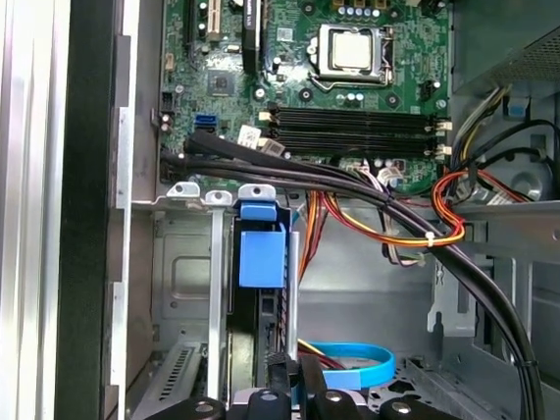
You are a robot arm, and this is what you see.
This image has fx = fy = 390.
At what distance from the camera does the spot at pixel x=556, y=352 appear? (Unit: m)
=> I'd estimate 0.271 m.
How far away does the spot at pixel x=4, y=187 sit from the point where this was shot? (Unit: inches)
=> 12.6 in from the camera.
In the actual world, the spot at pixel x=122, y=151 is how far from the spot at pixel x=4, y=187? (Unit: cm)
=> approx 22.6 cm
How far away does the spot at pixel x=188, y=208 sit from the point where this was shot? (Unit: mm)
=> Estimated at 239 mm.
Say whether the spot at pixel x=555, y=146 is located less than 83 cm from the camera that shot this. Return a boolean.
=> true
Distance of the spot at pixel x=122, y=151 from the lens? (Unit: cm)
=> It's 16.8 cm away.
